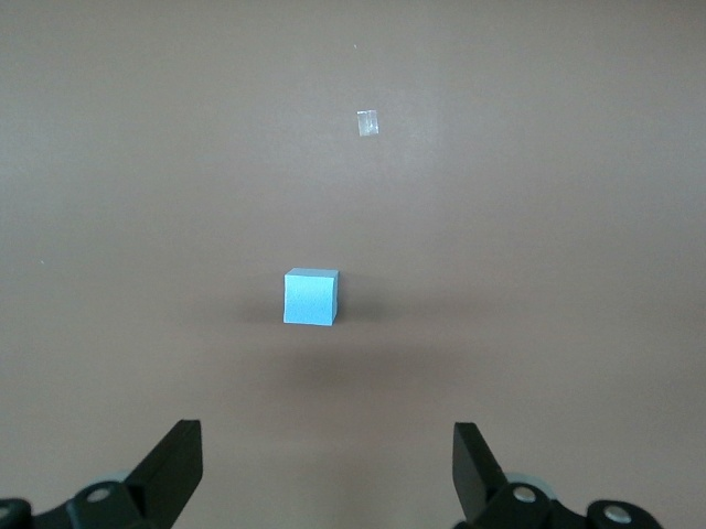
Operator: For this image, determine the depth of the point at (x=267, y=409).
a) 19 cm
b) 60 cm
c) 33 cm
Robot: b
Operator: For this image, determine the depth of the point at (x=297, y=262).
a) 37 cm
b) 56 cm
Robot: b
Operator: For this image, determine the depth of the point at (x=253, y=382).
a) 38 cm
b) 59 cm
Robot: b
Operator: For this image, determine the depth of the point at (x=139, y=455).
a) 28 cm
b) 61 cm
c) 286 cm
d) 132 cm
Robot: b
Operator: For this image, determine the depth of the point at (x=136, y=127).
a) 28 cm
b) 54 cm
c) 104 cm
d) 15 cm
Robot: b
